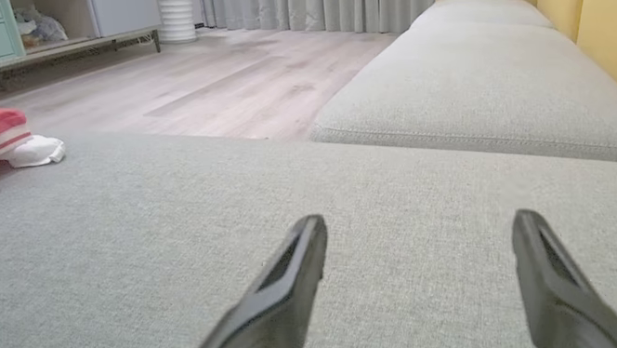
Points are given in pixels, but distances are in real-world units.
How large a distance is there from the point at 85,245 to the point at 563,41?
1.254m

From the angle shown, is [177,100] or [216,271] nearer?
[216,271]

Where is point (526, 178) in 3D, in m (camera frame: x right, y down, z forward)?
(0.197, 0.003, 0.388)

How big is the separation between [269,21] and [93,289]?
411.0 cm

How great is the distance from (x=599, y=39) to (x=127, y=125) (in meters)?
1.671

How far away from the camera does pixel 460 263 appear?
279mm

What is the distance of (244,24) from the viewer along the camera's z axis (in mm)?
4256

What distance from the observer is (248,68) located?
276.6 cm

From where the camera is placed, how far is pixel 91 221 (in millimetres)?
386

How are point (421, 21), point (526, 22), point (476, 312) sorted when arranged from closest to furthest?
1. point (476, 312)
2. point (526, 22)
3. point (421, 21)

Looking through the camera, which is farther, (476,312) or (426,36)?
(426,36)

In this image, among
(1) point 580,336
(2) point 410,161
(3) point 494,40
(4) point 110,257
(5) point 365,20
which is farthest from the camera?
(5) point 365,20

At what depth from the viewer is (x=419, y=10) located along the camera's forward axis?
369.2 centimetres

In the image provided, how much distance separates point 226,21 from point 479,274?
434.2 cm

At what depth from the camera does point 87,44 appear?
9.137ft

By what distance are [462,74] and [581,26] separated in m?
0.929

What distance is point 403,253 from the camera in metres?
0.295

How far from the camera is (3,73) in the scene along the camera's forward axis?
2.755 metres

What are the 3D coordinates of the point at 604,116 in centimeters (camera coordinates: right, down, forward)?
(43.5, -8.8, 60.8)

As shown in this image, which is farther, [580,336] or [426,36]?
[426,36]

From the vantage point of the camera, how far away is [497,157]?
18.04 inches

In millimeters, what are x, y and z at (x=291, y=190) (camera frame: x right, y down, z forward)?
(-13, 14, 396)

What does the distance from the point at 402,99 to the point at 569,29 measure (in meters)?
1.191
